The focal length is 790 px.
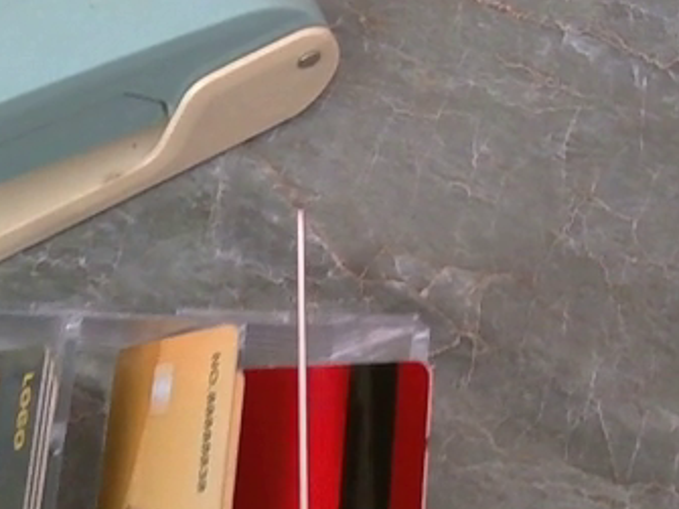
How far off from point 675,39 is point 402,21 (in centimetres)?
7.6

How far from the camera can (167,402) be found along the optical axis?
15.2cm

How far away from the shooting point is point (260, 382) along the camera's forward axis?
141 millimetres

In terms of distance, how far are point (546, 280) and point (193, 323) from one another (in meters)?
0.092

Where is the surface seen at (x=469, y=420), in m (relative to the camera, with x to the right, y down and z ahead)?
(0.032, 0.042, 0.197)

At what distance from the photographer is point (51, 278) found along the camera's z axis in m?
0.206

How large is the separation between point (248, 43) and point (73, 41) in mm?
38

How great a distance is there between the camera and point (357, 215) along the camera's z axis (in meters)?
0.212

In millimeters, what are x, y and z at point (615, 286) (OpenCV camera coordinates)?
(71, 9, 208)

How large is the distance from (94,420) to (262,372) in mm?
71

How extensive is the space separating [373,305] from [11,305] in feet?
0.310

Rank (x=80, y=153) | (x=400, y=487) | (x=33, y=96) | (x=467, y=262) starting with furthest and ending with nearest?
(x=467, y=262) > (x=80, y=153) > (x=33, y=96) > (x=400, y=487)

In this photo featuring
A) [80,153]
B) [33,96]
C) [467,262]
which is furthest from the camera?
[467,262]

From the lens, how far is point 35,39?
0.163 metres

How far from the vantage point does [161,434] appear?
0.150 meters

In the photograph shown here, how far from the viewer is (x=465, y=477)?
19.3cm

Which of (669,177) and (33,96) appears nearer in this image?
(33,96)

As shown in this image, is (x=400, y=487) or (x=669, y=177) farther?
(x=669, y=177)

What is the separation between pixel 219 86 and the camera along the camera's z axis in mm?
187

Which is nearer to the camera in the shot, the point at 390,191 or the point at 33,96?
the point at 33,96

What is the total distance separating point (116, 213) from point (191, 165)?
0.024 meters

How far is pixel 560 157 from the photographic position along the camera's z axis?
0.218m

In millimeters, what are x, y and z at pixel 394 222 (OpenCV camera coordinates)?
(14, -8, 212)
